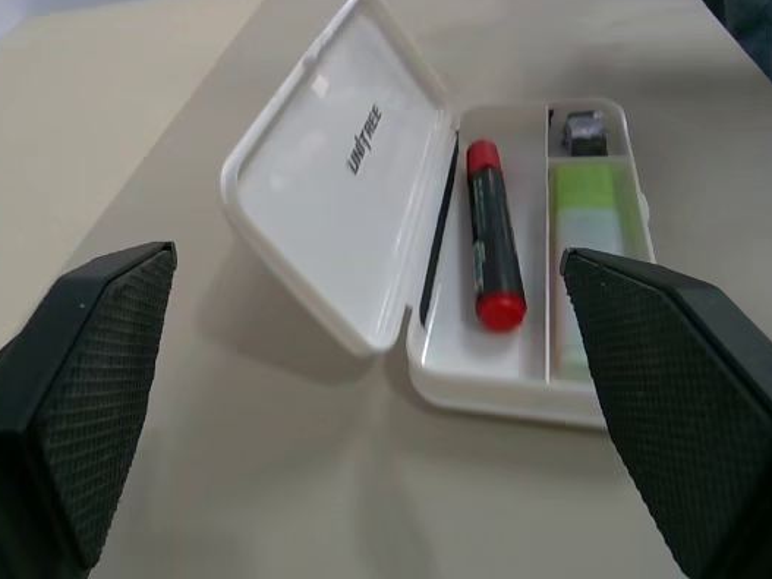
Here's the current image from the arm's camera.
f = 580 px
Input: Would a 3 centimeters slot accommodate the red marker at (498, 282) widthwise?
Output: yes
